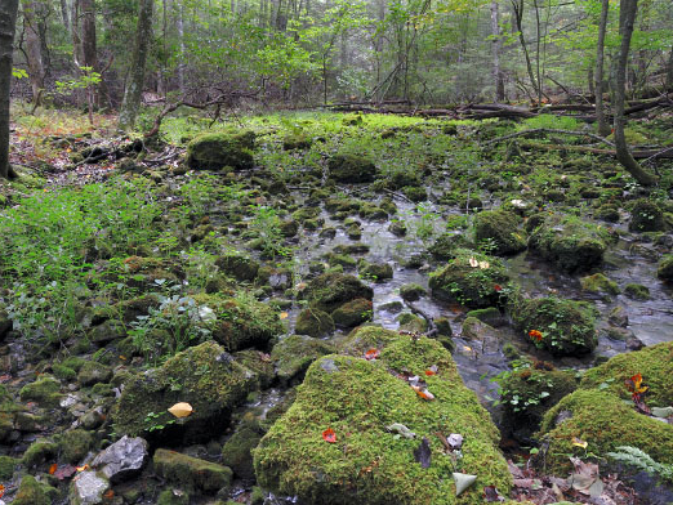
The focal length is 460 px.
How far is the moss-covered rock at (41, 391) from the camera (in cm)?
342.0
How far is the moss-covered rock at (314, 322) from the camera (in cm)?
444.5
